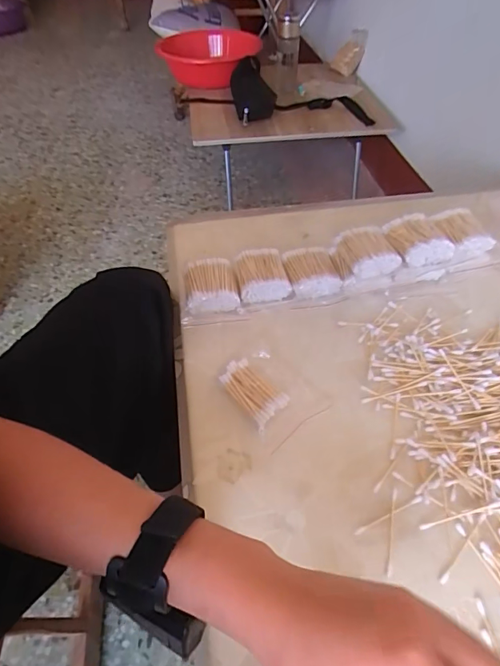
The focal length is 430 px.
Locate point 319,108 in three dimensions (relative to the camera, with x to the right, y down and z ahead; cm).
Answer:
(21.0, -68.2, 129.0)

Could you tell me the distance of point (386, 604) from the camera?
0.667ft

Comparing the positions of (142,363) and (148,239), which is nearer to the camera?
(142,363)

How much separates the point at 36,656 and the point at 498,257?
0.839 metres

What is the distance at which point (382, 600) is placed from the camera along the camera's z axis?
207 millimetres

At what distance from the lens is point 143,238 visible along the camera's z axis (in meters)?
1.313

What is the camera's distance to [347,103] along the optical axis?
4.287ft

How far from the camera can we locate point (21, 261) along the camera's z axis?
127.0cm

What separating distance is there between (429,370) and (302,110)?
110.2 centimetres

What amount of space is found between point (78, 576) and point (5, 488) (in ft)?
1.741

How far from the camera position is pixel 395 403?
426 millimetres

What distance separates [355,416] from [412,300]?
177 mm

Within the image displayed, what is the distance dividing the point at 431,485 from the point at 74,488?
286 mm

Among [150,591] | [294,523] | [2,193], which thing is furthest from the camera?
[2,193]

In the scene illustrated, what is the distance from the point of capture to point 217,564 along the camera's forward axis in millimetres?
228

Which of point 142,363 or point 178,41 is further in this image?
point 178,41

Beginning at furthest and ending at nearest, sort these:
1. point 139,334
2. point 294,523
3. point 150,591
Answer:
point 139,334 → point 294,523 → point 150,591

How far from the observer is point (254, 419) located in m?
0.411

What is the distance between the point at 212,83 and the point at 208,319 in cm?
127.3

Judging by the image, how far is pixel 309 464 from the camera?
1.258ft

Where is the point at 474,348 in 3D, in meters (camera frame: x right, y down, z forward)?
(0.238, 0.016, 0.451)

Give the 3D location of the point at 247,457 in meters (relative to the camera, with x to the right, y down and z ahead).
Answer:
(-0.002, 0.113, 0.394)

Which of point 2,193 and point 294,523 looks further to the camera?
point 2,193
